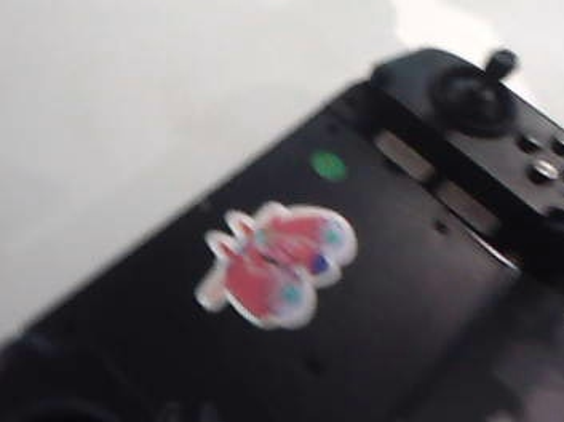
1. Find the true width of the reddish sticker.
3.6 cm.
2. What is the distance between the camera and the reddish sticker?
20.0 cm.
